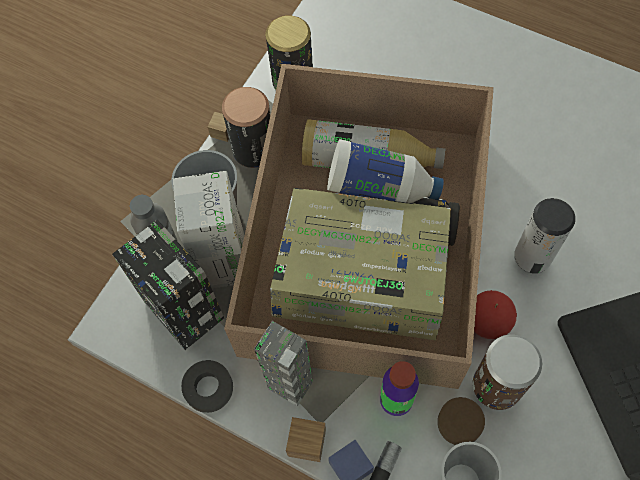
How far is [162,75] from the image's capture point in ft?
6.637

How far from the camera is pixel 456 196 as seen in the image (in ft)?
3.829

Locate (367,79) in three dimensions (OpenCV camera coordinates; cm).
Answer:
(6.7, -22.7, 112.3)

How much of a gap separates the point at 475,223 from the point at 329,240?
0.646 ft

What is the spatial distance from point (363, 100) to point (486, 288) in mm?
327

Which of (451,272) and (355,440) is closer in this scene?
(355,440)

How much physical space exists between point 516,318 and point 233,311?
0.374 meters

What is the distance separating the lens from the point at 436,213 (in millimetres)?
1031

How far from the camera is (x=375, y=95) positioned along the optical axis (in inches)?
45.48

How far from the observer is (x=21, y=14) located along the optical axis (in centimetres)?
212.0

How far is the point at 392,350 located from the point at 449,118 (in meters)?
0.400

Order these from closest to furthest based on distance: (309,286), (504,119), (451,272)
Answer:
(309,286)
(451,272)
(504,119)

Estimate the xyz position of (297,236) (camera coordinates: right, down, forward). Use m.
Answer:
(-0.028, -0.004, 1.005)

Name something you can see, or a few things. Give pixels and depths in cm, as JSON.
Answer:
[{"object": "cube", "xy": [351, 462], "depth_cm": 97.7}, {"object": "box", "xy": [170, 283], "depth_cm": 94.0}]

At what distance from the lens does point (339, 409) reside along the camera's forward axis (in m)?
1.045

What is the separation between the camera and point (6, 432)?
1655mm

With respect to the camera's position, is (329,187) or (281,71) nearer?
(329,187)

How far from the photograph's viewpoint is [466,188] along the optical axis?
46.15 inches
